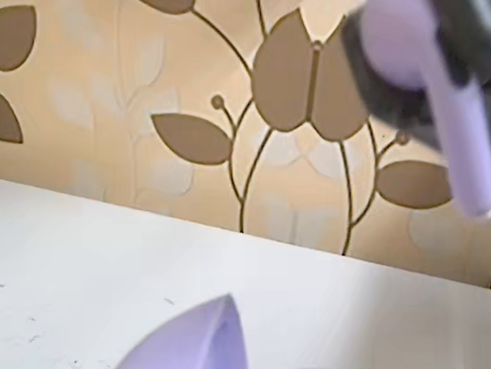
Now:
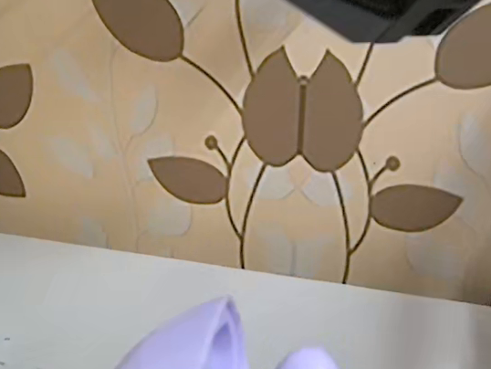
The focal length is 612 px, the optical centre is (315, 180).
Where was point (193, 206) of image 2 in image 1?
[194, 166]
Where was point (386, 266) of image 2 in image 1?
[387, 240]
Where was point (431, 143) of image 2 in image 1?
hidden
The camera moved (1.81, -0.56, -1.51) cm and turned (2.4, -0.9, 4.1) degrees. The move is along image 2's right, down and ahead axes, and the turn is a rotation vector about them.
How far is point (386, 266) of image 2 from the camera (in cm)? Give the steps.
Match in image 1: (387, 240)
Lens distortion: small, but non-square pixels can throw off triangulation
Estimated depth ≈ 76.7 cm
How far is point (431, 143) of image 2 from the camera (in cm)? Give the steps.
Match in image 1: hidden, so can't triangulate
Estimated depth ≈ 72.2 cm
